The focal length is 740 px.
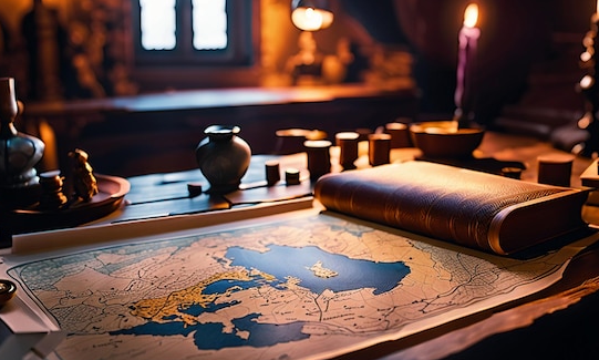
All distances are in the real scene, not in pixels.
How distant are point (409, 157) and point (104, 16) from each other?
2926 millimetres

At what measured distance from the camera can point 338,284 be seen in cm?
133

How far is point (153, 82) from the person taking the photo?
5095 mm

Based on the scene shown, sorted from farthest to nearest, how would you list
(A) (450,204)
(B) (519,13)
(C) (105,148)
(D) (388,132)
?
(B) (519,13) → (C) (105,148) → (D) (388,132) → (A) (450,204)

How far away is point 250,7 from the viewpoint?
5455 millimetres

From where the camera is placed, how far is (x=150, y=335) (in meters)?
1.11

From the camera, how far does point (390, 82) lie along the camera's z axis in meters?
5.69

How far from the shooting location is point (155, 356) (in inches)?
40.6

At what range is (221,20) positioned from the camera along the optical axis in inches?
212

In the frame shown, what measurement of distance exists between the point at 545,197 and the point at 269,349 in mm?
805

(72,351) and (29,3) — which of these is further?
(29,3)

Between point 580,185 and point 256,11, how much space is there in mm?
3692

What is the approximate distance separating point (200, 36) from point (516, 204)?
4110 mm

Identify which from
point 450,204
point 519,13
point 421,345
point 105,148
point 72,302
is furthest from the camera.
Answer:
point 519,13

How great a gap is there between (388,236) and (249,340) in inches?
25.0

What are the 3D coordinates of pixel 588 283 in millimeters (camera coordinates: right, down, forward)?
(506, 180, 1293)

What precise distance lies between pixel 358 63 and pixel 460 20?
93 cm

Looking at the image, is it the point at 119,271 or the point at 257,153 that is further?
the point at 257,153

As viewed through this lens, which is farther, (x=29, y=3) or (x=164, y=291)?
(x=29, y=3)

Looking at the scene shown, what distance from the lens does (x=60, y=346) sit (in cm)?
106

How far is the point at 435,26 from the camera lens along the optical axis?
5.37 meters

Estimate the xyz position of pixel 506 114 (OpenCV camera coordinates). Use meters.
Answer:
(1.16, -0.37, 4.14)

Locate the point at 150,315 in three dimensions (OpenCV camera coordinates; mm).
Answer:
(-241, 218, 1191)
